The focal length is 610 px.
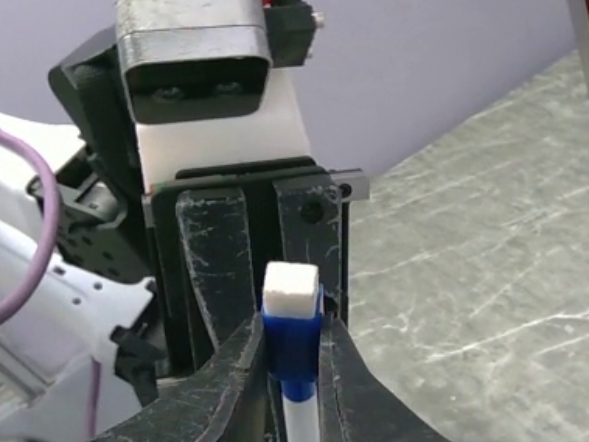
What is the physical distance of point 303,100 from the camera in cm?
72.9

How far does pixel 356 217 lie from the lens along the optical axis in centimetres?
70.9

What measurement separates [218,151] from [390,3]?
567 millimetres

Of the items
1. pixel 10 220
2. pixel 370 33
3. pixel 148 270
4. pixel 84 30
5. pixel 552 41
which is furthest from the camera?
pixel 552 41

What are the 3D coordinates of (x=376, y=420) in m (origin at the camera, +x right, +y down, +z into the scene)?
(0.011, 0.028, 0.082)

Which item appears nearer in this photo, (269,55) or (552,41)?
(269,55)

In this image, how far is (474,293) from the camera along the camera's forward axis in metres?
0.516

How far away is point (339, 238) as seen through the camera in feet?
0.660

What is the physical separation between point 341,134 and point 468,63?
18.2 cm

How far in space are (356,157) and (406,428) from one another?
702 mm

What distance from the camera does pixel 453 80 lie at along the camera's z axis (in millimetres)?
762

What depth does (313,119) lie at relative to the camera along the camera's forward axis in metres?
0.740

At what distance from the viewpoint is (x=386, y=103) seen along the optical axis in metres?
0.754

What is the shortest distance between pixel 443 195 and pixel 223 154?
48.1 cm

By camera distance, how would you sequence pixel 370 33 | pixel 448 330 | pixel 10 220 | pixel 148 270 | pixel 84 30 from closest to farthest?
1. pixel 148 270
2. pixel 10 220
3. pixel 448 330
4. pixel 84 30
5. pixel 370 33

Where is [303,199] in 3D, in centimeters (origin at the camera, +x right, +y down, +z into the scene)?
(0.3, -0.7, 19.7)

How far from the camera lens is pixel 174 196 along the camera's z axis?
198 millimetres

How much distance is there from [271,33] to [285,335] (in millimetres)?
93

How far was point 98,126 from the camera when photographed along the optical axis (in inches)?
10.40

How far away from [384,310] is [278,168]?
1.215ft

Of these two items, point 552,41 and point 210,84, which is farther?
point 552,41

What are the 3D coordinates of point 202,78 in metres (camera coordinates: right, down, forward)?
(-0.026, -0.041, 0.180)

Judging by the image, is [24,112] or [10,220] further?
[24,112]
